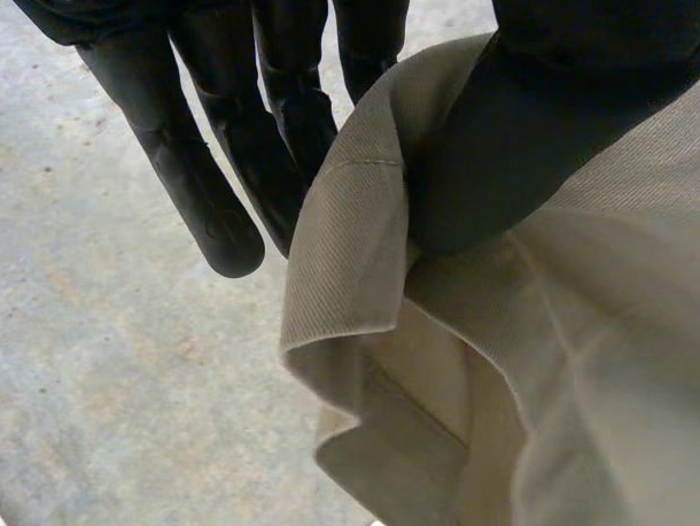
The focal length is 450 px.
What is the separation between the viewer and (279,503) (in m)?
0.695

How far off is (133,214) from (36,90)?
0.765 feet

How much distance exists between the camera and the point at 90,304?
26.25 inches

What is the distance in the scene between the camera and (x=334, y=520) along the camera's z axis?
71.1 centimetres

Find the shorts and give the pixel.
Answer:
(365,265)

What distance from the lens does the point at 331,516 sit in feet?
2.333

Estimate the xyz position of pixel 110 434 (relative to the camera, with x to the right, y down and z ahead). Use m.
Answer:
(-0.349, 0.251, 0.654)

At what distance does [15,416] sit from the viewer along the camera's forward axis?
2.070 ft

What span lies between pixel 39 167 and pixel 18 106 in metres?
0.096

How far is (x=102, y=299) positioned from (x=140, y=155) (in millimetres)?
227

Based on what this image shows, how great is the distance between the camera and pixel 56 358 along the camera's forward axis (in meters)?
0.650

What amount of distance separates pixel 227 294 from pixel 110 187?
0.787ft

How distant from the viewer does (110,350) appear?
66.6 centimetres

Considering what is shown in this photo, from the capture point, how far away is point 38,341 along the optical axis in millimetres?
647

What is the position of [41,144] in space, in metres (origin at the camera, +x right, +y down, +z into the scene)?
(-0.460, -0.178, 0.674)
